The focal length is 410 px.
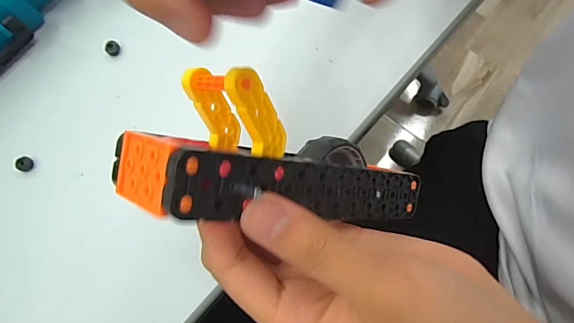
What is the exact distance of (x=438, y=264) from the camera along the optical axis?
0.17 meters

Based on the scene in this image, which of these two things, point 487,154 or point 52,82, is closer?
point 52,82

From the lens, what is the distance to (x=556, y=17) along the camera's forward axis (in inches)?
38.21

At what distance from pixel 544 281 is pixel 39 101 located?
39.0 cm

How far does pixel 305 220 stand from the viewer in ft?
0.49

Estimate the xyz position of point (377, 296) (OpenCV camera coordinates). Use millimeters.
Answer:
(32, 48, 144)

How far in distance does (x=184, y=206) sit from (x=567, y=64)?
0.28 metres

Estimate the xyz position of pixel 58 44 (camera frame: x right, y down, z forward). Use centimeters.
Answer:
(-17.7, -9.0, 31.5)

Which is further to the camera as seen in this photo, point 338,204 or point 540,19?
point 540,19

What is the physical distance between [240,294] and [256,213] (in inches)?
1.67

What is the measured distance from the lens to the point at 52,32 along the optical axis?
31.6cm

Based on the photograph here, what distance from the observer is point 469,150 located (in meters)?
0.44

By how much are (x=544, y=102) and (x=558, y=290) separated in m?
0.13

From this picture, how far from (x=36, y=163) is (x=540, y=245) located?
0.37 m

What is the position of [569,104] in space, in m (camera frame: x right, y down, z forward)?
(0.191, -0.039, 0.275)

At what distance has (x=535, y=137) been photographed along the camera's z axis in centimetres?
30.5

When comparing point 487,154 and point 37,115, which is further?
point 487,154

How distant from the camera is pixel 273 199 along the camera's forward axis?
148 millimetres

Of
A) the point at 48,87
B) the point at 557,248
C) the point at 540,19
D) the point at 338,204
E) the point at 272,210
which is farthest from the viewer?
the point at 540,19

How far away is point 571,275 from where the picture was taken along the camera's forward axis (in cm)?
26.4

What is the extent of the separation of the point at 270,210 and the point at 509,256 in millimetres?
290

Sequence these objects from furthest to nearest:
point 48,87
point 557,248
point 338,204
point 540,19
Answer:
point 540,19, point 48,87, point 557,248, point 338,204

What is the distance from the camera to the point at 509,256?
0.35 metres
